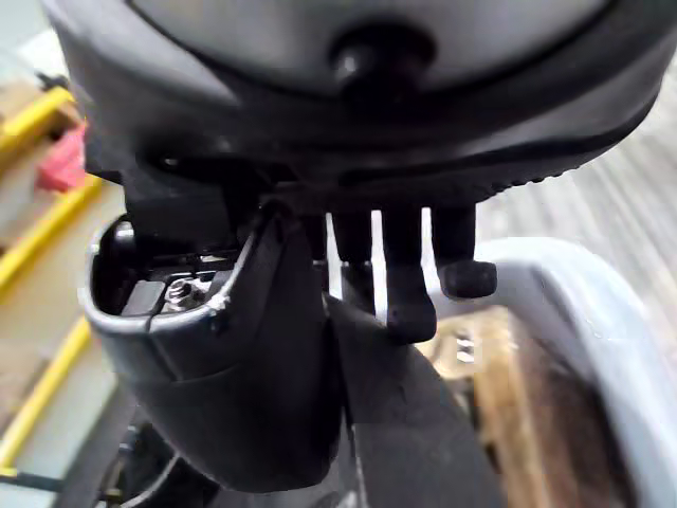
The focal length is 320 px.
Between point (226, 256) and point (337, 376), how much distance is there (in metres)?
0.042

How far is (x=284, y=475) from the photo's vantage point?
0.073 m

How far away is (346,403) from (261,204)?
1.93 inches

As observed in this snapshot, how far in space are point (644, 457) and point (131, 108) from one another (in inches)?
7.22

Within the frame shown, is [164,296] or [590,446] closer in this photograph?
[164,296]

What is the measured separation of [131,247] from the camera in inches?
2.53

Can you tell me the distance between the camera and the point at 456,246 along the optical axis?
4.88 inches

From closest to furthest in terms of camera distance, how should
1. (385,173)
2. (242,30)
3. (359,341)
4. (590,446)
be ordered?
(242,30) < (385,173) < (359,341) < (590,446)

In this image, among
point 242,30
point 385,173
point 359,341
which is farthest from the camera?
point 359,341

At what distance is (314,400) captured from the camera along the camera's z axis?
7.4cm

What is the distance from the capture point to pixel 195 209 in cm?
6.1

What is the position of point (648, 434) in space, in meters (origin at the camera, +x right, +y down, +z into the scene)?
(0.109, 0.063, 0.113)

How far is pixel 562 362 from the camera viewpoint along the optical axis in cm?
14.3

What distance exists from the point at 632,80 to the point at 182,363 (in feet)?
0.278

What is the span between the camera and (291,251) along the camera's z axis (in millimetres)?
71

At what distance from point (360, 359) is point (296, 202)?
43 mm

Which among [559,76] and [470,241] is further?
[470,241]

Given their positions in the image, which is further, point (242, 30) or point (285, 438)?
point (285, 438)

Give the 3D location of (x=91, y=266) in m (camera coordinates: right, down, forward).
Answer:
(-0.047, 0.001, 0.060)

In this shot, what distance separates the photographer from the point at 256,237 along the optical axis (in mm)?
62

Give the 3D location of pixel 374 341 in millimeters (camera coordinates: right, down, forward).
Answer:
(8, 23, 90)

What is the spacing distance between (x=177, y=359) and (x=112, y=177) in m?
0.041

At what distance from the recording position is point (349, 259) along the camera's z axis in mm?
146
